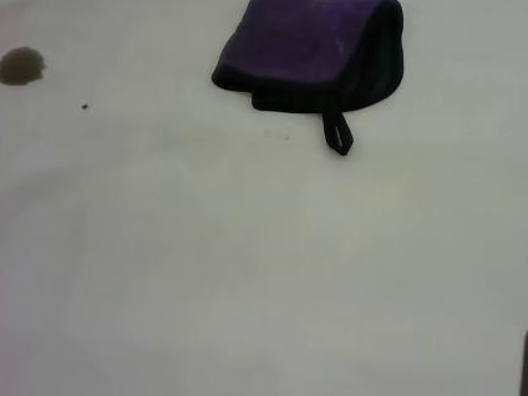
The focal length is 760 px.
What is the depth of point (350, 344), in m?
0.475
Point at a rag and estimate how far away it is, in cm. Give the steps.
Position in the image: (309, 50)
Edge pixels: (245, 10), (394, 91)
Apparent size = √((394 − 245)² + (91 − 10)²) = 170 px
Real size ≈ 13.8 cm
Depth = focal length × real size ÷ apparent size = 760 × 13.8 ÷ 170 = 61.7 cm
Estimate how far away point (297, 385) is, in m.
0.462
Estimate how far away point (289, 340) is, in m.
0.477
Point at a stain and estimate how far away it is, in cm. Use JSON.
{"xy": [20, 65], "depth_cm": 58.5}
